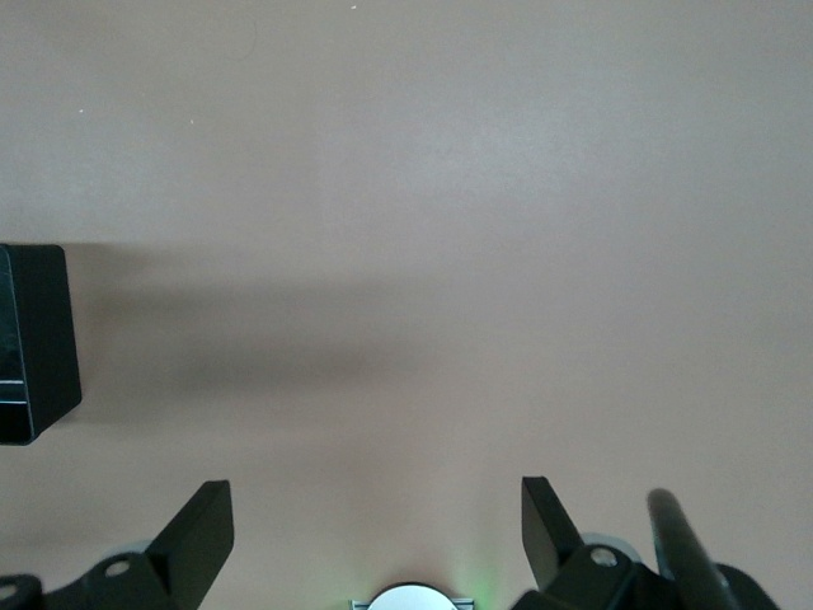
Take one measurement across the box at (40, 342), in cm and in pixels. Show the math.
True size ≈ 22.8 cm
Edges: (40, 245), (40, 433)
Size in the image = 433 - 245 = 188 px
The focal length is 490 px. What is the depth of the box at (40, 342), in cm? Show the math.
Distance = focal length · true size / size in the image = 490 · 22.8 / 188 = 59.4 cm
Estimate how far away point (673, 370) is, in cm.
65.4
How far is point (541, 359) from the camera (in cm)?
65.5
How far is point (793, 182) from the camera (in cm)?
60.1
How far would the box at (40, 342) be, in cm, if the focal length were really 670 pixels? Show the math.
Distance = focal length · true size / size in the image = 670 · 22.8 / 188 = 81.3 cm
